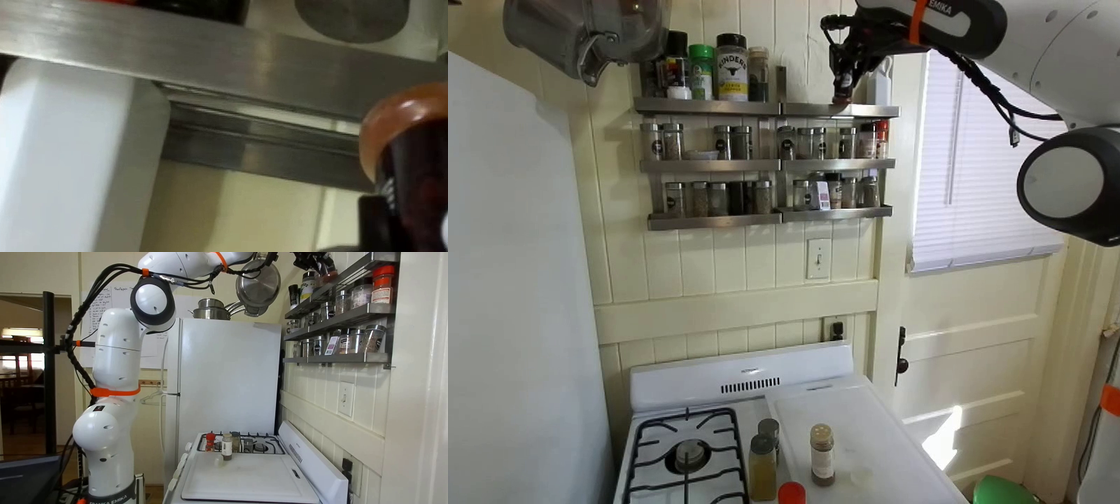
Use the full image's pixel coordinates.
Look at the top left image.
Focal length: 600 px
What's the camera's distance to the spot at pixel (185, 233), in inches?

10.4 inches

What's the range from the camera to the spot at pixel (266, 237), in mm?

262 millimeters

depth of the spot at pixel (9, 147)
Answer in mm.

222 millimeters

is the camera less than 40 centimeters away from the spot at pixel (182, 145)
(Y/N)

Y

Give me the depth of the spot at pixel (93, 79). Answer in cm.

22.9 centimeters

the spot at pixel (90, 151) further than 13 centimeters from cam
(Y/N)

Y

